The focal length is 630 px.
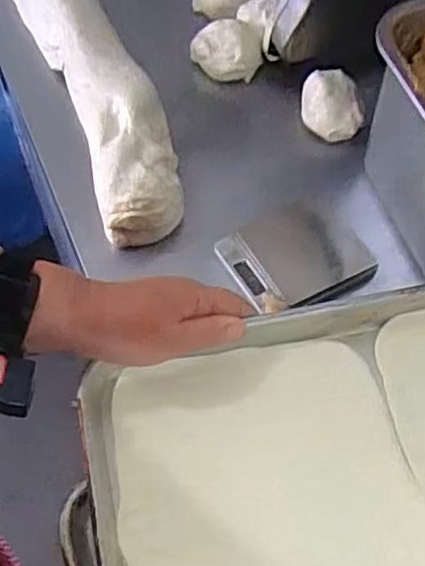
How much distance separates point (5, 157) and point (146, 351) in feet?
3.409

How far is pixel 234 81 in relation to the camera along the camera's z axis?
0.799m

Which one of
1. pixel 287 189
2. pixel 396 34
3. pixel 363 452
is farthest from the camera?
pixel 287 189

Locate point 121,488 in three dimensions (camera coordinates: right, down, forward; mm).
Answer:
(-59, 134, 393)

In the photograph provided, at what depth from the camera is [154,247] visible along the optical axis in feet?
2.206

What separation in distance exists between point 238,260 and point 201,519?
0.305m

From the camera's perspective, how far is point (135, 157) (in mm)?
662

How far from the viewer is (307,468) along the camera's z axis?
40.7cm

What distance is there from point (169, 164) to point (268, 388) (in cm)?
32.1

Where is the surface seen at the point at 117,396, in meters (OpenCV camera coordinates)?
(-0.066, 0.079, 0.430)

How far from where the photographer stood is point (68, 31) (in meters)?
0.738

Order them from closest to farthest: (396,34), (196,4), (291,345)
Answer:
(291,345), (396,34), (196,4)

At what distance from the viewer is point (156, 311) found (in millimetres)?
394

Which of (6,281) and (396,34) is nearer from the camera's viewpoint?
(6,281)

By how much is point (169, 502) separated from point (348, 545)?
11.7cm

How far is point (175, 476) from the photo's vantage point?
402mm

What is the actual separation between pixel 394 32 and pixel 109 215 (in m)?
0.299

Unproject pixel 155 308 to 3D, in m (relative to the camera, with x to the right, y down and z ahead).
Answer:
(-0.036, 0.017, 0.394)

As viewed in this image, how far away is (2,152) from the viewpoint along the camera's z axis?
4.328ft

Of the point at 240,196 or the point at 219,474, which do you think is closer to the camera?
the point at 219,474

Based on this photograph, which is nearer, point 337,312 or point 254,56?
point 337,312

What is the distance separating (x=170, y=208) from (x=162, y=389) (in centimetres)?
25.1

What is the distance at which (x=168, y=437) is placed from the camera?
1.364 ft
